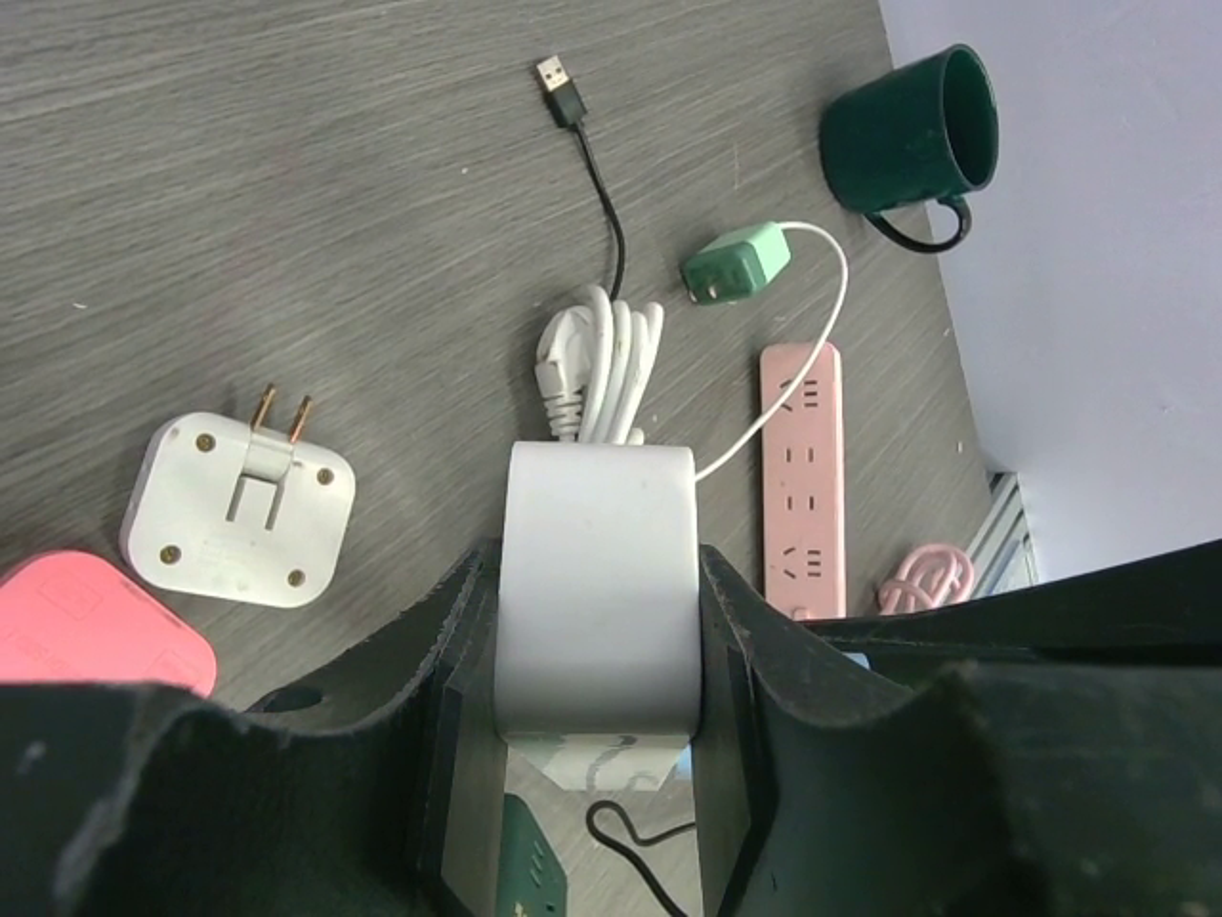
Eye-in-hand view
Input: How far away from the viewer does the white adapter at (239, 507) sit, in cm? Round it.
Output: 24 cm
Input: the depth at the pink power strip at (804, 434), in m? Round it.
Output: 0.44 m
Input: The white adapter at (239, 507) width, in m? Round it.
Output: 0.07 m
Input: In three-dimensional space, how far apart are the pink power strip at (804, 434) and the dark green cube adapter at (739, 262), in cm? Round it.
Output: 11 cm
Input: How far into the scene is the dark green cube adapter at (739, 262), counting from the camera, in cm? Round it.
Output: 38 cm
